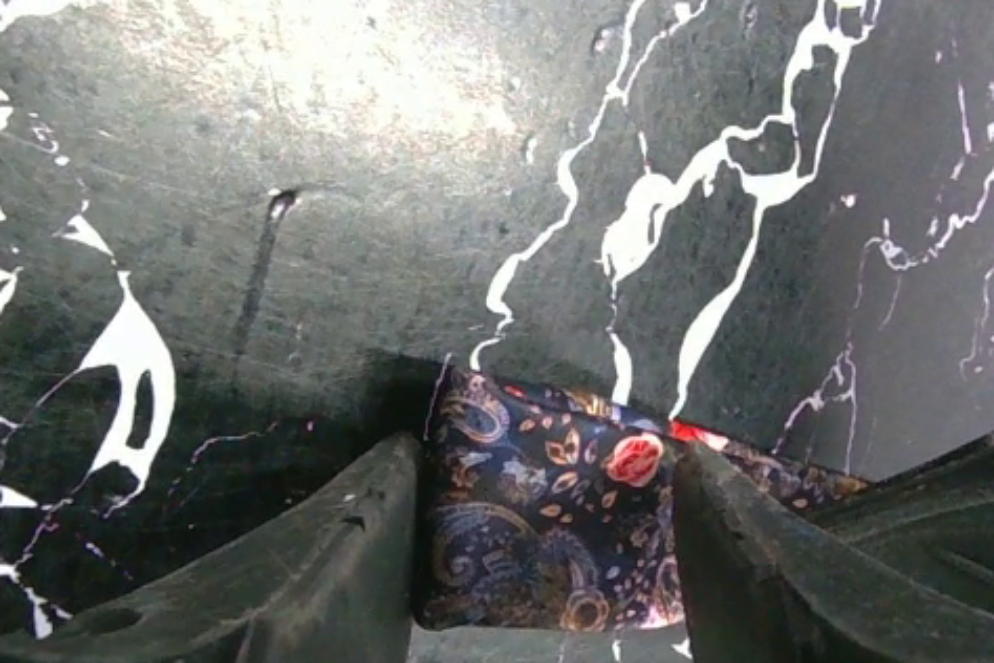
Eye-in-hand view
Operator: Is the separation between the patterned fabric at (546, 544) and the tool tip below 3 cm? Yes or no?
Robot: yes
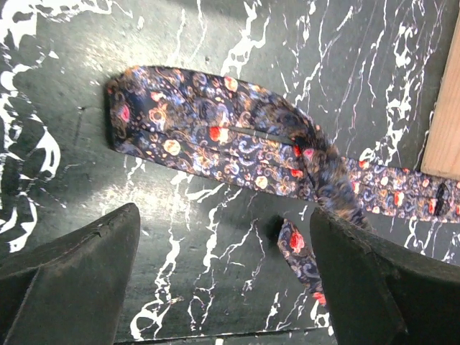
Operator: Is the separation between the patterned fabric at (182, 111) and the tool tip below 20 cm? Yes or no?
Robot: yes
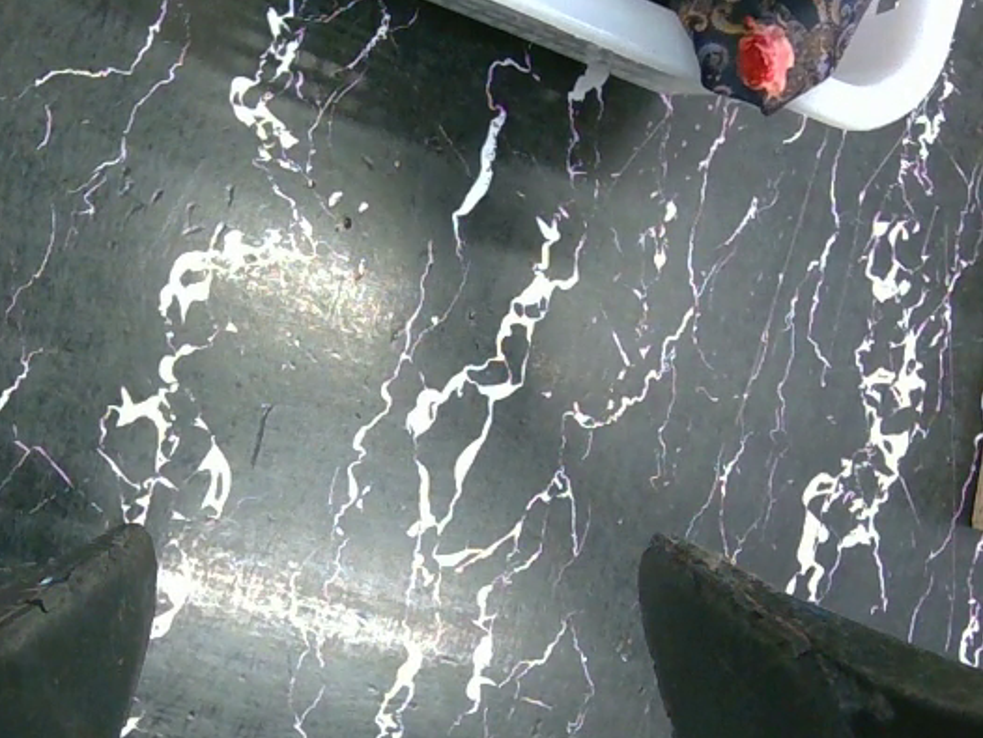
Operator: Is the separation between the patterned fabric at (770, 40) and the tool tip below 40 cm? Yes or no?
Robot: yes
